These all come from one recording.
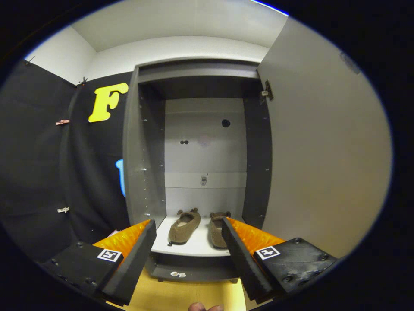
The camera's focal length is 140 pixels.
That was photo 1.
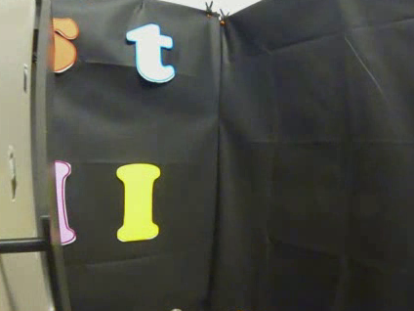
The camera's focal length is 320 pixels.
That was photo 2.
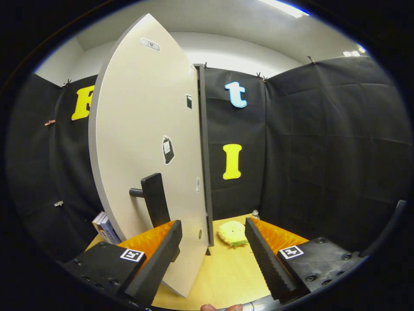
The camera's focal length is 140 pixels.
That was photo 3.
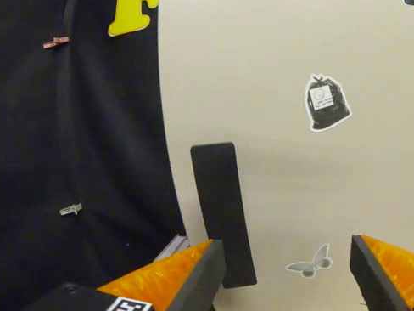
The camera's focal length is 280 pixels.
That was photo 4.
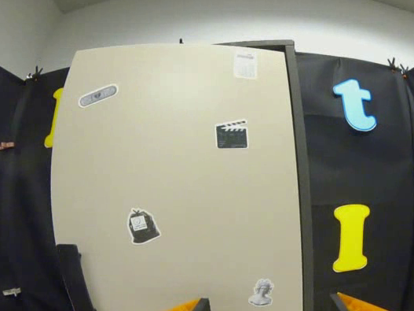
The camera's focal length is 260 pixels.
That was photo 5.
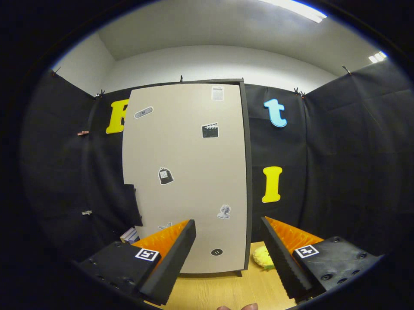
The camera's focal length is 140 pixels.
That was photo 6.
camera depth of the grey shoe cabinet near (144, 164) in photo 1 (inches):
14.9
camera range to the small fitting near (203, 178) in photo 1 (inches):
23.1
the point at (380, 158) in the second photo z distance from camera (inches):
24.9
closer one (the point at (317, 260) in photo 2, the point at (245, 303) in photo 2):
point at (317, 260) in photo 2
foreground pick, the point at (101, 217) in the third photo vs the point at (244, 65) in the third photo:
point at (101, 217) in the third photo
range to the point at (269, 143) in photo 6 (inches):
30.0
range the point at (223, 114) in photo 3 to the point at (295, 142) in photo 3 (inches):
18.6
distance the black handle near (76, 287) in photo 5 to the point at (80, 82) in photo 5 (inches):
12.9
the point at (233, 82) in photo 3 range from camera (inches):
32.5
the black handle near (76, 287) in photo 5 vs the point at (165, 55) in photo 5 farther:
point at (165, 55) in photo 5
